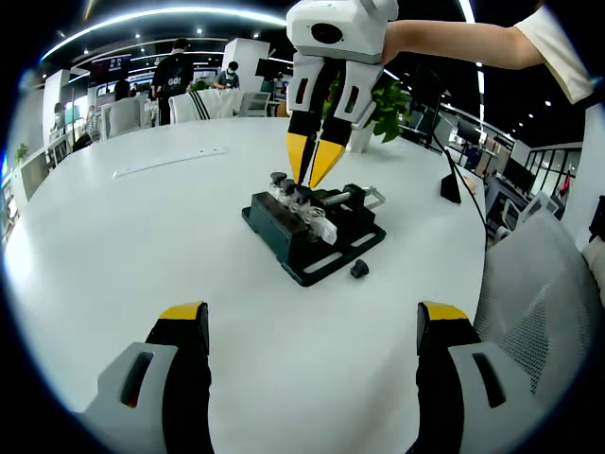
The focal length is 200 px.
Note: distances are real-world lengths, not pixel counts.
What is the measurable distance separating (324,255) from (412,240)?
0.156 meters

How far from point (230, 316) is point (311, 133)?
0.573 ft

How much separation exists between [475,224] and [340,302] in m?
0.472

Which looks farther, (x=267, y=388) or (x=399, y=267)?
(x=399, y=267)

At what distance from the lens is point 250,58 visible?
339.6cm

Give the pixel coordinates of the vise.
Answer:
(326, 248)

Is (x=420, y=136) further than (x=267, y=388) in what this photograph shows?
Yes

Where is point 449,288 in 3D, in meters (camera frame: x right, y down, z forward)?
(0.185, 0.091, 0.205)

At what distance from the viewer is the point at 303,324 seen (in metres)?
0.150

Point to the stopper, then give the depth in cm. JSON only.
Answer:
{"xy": [359, 270], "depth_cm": 19.9}

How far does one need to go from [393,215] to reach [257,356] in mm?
310

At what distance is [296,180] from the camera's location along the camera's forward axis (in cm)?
19.1

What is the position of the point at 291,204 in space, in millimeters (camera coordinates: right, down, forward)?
(-18, -15, 208)

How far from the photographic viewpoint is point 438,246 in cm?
28.1

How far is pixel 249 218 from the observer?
24.2 centimetres

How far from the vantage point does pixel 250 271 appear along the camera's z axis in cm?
18.7

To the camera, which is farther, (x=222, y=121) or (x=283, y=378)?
(x=222, y=121)

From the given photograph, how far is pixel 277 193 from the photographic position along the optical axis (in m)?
0.222

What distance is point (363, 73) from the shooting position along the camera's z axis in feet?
0.437
